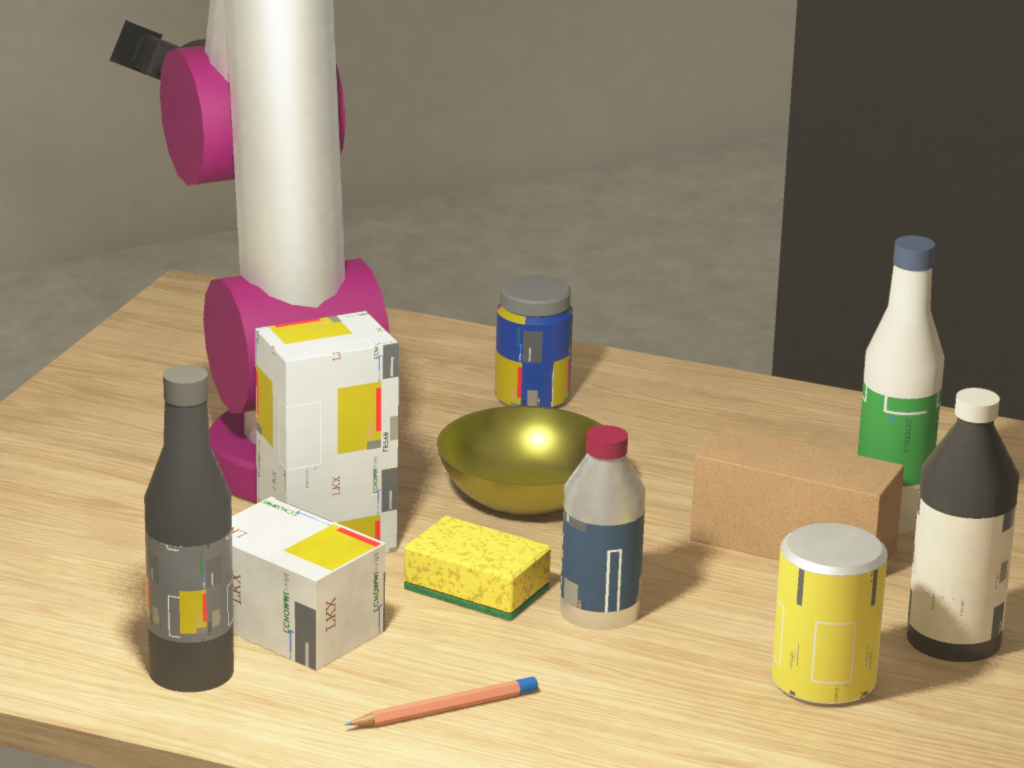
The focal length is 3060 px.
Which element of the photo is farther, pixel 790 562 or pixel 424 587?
pixel 424 587

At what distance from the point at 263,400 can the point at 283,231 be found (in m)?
0.14

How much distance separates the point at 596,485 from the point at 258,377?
279 mm

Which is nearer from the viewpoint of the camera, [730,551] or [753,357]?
[730,551]

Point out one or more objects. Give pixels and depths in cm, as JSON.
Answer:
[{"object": "box", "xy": [305, 583], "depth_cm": 214.7}]

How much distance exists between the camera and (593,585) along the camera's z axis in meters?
2.22

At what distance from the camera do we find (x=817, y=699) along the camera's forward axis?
214.0 centimetres

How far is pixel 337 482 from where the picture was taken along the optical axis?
2289mm

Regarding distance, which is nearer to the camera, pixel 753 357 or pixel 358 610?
pixel 358 610

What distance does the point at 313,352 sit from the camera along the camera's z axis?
88.31 inches

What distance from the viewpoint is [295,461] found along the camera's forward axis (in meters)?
2.27

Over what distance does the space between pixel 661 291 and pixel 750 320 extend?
176 millimetres

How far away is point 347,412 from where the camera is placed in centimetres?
226.8

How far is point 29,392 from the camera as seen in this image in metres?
2.58

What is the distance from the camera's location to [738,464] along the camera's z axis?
2.32m

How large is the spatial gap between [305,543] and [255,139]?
0.33m

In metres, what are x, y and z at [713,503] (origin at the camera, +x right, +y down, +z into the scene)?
(0.154, 0.091, 2.344)

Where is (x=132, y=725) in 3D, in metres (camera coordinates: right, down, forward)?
(-0.260, 0.234, 2.098)
